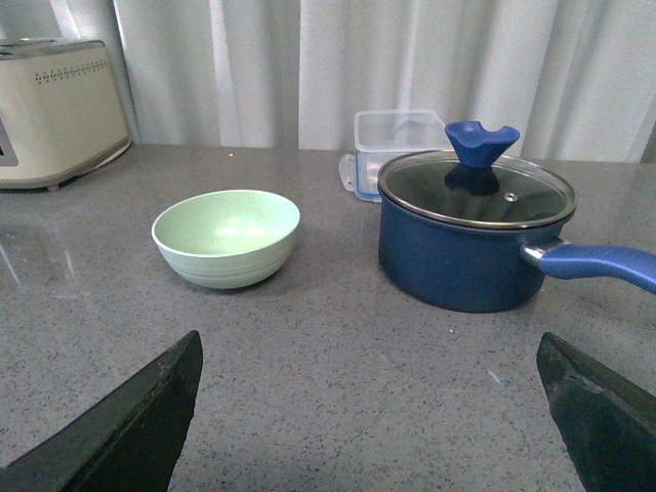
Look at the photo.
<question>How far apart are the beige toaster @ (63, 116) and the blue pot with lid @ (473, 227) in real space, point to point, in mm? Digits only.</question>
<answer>578</answer>
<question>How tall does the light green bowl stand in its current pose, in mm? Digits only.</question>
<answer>56</answer>
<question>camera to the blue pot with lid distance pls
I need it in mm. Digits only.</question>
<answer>300</answer>
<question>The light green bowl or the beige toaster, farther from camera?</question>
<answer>beige toaster</answer>
